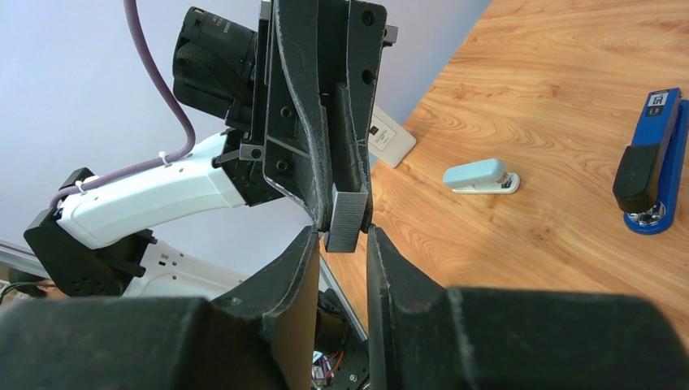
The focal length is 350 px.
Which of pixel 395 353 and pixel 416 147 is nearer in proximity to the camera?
pixel 395 353

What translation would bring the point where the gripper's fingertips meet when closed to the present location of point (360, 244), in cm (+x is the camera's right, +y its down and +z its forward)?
(4.3, 8.2, 52.7)

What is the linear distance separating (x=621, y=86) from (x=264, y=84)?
18.04 inches

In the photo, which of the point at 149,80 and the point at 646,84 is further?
the point at 149,80

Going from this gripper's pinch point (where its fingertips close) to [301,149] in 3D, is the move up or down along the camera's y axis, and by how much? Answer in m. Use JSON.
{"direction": "up", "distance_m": 0.041}

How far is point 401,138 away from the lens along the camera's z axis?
26.59 inches

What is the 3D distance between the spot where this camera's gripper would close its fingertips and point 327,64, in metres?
0.084

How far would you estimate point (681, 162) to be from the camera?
0.339m

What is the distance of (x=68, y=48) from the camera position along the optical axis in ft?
1.839

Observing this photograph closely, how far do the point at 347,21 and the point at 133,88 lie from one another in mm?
581

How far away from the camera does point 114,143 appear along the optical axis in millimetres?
636

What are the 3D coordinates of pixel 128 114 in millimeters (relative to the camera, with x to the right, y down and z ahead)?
(-385, -142, 627)

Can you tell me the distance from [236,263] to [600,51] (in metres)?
0.784

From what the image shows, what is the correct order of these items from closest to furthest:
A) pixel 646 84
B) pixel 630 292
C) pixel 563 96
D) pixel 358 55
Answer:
pixel 358 55 < pixel 630 292 < pixel 646 84 < pixel 563 96

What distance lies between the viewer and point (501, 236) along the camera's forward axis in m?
0.457

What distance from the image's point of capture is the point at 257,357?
0.186ft

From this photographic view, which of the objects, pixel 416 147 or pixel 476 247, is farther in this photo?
pixel 416 147

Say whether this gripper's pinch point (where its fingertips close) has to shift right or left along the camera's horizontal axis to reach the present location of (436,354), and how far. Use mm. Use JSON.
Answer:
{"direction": "right", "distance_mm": 19}

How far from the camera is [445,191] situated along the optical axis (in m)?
0.572

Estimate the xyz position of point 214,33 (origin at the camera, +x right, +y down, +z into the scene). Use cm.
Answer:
(-8.8, -11.1, 24.2)

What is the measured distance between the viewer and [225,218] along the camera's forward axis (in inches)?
30.35

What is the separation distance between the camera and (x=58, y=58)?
0.561 metres

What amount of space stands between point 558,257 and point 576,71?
0.914 feet

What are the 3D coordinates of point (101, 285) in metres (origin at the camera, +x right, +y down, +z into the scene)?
(-0.260, 0.100, 0.374)

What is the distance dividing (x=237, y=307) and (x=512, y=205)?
18.52 inches

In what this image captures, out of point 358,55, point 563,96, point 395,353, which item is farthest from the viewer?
point 563,96

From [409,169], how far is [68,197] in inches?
20.57
